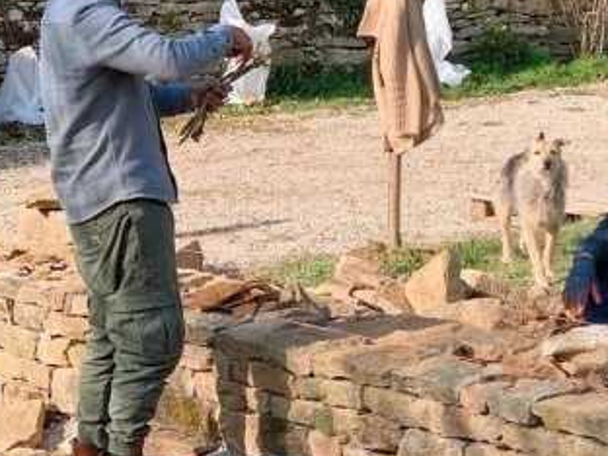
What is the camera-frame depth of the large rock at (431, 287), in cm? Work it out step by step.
Opposite edges: (406, 299), (461, 267)
True size parallel to the image plane ≈ 28.0 cm
Size in pixels = √((461 − 406)² + (299 − 267)²) = 64 px
Focal length ≈ 1930 px
Depth = focal length × true size ÷ size in pixels = 1930 × 28.0 ÷ 64 = 844.4 cm
